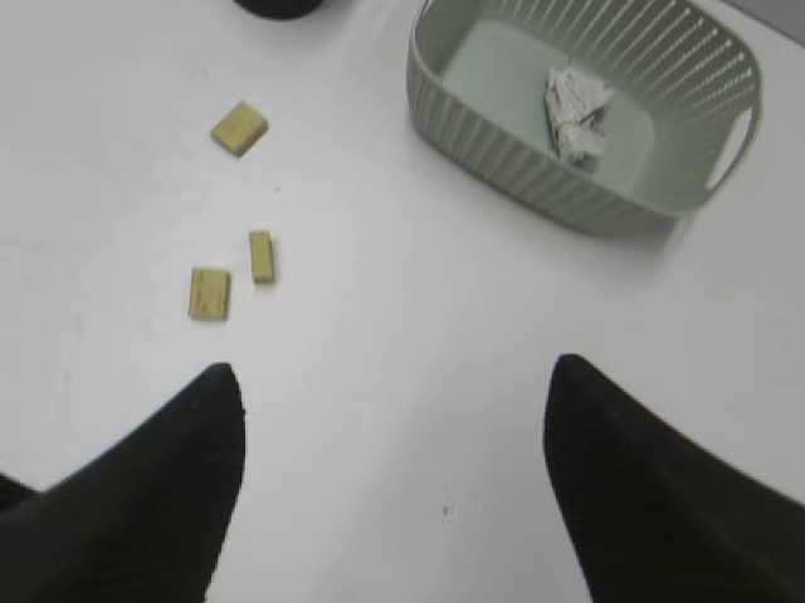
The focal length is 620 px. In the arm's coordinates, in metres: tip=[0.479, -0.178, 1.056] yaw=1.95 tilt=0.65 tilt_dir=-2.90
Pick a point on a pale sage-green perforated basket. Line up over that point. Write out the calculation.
Pale sage-green perforated basket: at (683, 74)
Going straight down, the gripper lands at: (348, 410)
Offset right in the picture ≈ 0.225 m
Offset up in the picture ≈ 0.222 m
Picture right, in the arm's axes = (cos(yaw), sin(yaw)) = (cos(1.95), sin(1.95)) = (-0.370, 0.929)
Picture up, in the arm's axes = (-sin(yaw), cos(yaw)) = (-0.929, -0.370)
Move = offset right × picture right + offset up × picture up = 0.225 × (-0.370, 0.929) + 0.222 × (-0.929, -0.370) = (-0.289, 0.127) m
Goal = tip + move = (0.479, -0.178) + (-0.289, 0.127) = (0.190, -0.051) m
Distance to move = √((-0.289)² + 0.127²) = 0.316 m
Lined up before moving (within 0.02 m)? 0.316 ≥ 0.02, so no
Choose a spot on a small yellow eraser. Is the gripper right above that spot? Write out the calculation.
Small yellow eraser: at (242, 128)
Going straight down, the gripper lands at: (348, 410)
Offset right in the picture ≈ -0.070 m
Offset up in the picture ≈ 0.179 m
Picture right, in the arm's axes = (cos(yaw), sin(yaw)) = (cos(1.95), sin(1.95)) = (-0.370, 0.929)
Picture up, in the arm's axes = (-sin(yaw), cos(yaw)) = (-0.929, -0.370)
Move = offset right × picture right + offset up × picture up = -0.070 × (-0.370, 0.929) + 0.179 × (-0.929, -0.370) = (-0.140, -0.131) m
Goal = tip + move = (0.479, -0.178) + (-0.140, -0.131) = (0.339, -0.309) m
Distance to move = √((-0.140)² + (-0.131)²) = 0.192 m
Lined up (within 0.02 m)? 0.192 ≥ 0.02, so no
